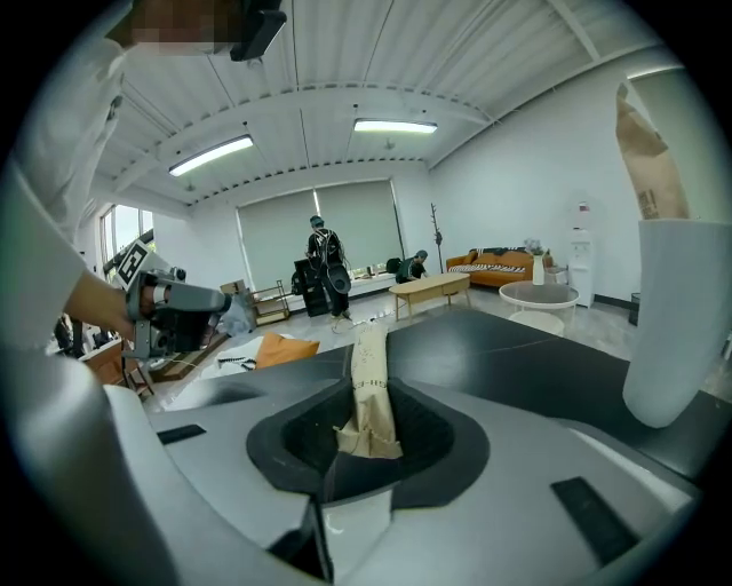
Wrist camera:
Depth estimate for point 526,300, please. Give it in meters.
1.147 meters
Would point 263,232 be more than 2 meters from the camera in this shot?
yes
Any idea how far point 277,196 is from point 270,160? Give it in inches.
35.5 inches
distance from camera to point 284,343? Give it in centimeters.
119.8 centimeters
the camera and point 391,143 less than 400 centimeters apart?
yes
